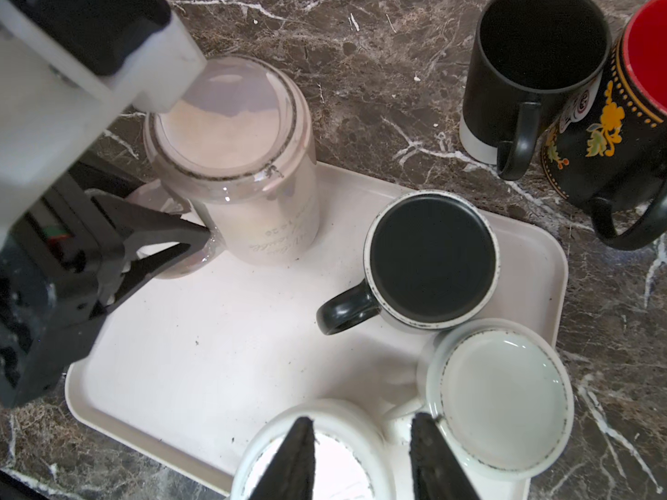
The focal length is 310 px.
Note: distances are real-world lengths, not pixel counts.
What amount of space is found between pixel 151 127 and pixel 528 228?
10.78 inches

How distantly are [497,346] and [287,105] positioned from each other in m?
0.169

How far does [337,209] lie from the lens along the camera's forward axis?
0.297 metres

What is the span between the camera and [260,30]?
1.238 ft

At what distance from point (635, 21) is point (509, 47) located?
0.081m

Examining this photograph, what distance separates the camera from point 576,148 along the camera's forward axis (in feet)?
0.742

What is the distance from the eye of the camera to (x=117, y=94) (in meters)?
0.103

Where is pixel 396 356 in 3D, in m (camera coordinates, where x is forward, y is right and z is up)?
(0.254, 0.054, -0.084)

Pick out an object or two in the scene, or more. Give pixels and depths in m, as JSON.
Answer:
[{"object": "pink mug", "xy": [247, 173], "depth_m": 0.154}, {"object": "table", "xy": [399, 78], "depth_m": 0.329}, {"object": "black mug", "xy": [431, 259], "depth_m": 0.176}]

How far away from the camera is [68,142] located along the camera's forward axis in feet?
0.332

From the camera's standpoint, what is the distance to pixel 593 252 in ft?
0.819

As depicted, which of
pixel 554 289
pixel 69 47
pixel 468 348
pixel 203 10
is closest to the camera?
pixel 69 47

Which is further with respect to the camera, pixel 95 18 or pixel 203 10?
pixel 203 10

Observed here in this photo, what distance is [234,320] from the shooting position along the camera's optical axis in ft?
0.944

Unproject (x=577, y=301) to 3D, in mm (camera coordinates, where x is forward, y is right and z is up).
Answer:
(242, 208, -42)

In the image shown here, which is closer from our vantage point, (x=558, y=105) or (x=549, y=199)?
(x=558, y=105)

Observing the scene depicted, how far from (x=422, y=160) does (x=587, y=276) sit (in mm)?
176

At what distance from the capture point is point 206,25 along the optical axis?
0.393 meters
